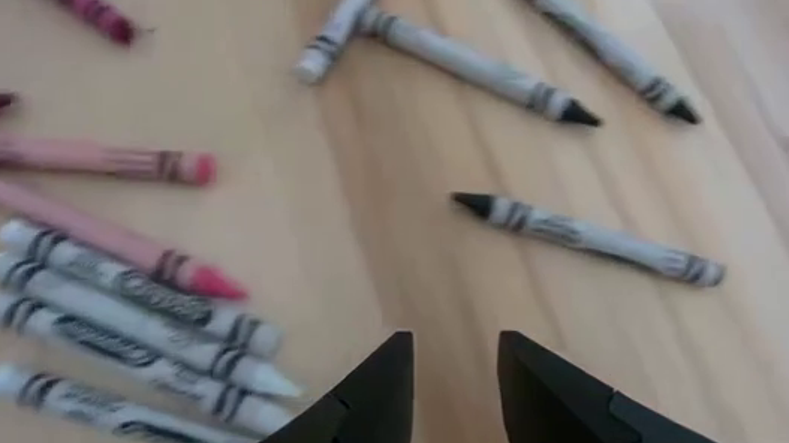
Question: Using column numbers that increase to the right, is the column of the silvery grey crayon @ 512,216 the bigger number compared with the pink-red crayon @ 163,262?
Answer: yes

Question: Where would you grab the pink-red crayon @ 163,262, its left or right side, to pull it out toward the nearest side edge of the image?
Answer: left

